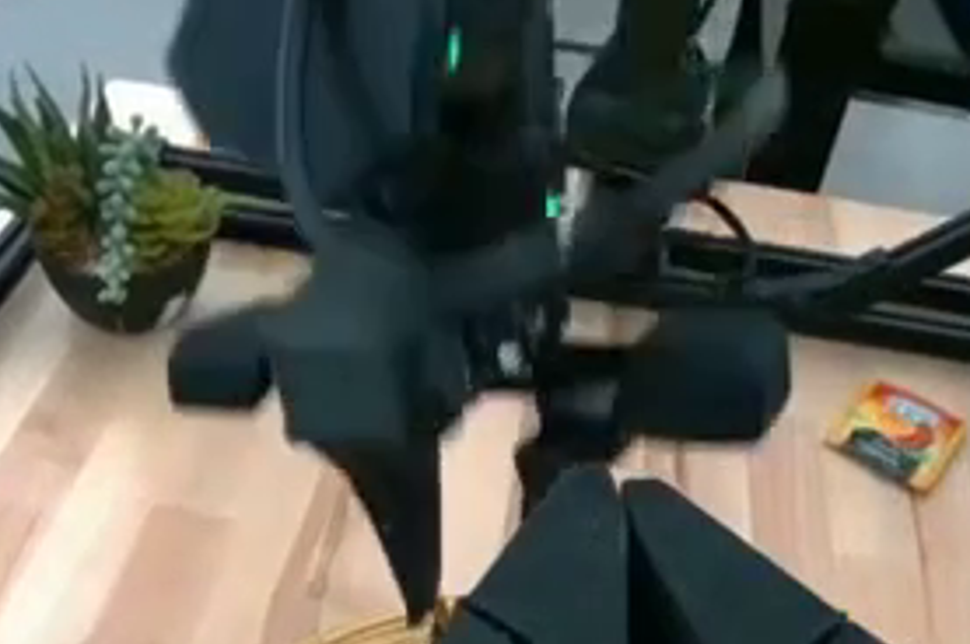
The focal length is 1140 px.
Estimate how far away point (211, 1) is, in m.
0.248
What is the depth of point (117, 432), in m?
0.604
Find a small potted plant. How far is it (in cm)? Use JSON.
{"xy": [117, 211], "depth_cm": 62.0}
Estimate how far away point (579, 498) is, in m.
0.099
